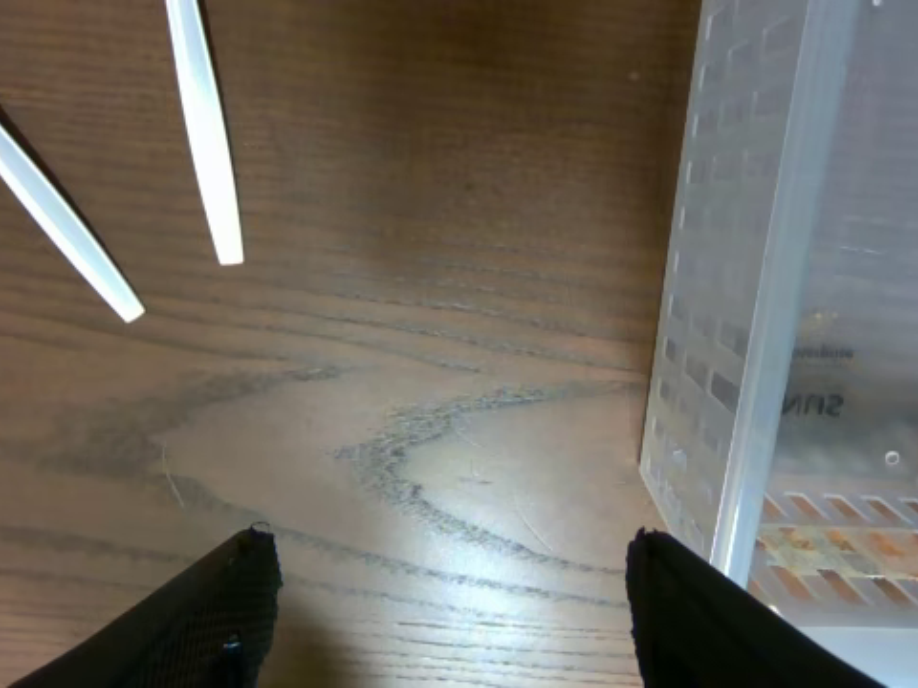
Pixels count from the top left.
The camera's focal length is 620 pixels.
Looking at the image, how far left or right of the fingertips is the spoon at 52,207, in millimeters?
125 millimeters to the left, roughly.

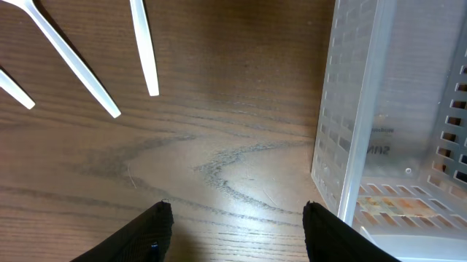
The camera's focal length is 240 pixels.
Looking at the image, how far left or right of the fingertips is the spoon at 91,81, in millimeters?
119 millimeters to the left, roughly.

